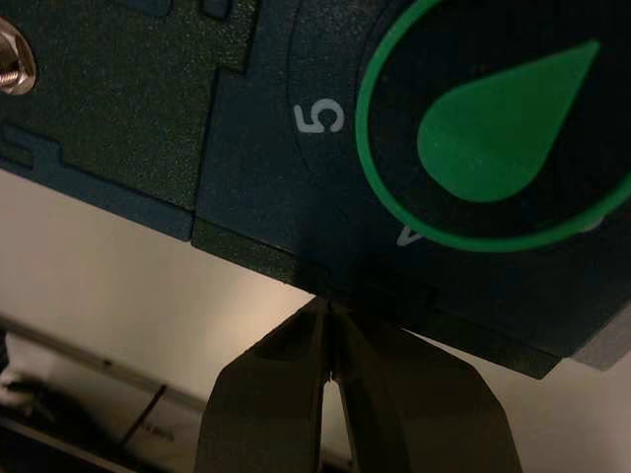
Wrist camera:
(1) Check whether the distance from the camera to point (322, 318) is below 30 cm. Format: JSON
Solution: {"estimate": true}
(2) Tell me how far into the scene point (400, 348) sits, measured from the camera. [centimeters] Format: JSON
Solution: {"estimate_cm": 9.3}
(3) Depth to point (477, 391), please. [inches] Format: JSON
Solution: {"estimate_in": 2.9}
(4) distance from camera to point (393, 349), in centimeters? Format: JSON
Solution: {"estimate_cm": 9.3}
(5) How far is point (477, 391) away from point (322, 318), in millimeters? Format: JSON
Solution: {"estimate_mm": 50}
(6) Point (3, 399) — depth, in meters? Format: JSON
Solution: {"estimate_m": 0.372}
